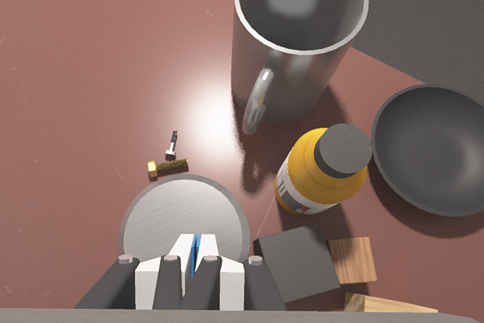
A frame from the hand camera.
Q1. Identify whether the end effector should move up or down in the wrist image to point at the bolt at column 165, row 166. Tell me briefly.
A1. In the picture, up.

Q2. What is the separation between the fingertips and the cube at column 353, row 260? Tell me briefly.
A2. 6.0 inches in a straight line.

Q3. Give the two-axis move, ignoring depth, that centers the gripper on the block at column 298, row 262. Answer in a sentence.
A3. That's 2.5 inches to the right and 1.6 inches down.

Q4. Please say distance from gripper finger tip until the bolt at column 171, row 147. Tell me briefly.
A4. About 6.5 inches from the bolt at column 171, row 147.

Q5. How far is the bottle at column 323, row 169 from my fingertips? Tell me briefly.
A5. 3.7 inches, roughly.

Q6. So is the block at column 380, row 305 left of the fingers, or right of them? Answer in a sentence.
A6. Pretty sure it's right.

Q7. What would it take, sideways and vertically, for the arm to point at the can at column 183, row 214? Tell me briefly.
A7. 0.3 inches to the left and 0.4 inches up.

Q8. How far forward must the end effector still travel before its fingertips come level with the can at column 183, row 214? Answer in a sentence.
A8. The can at column 183, row 214 is 0.9 inches ahead.

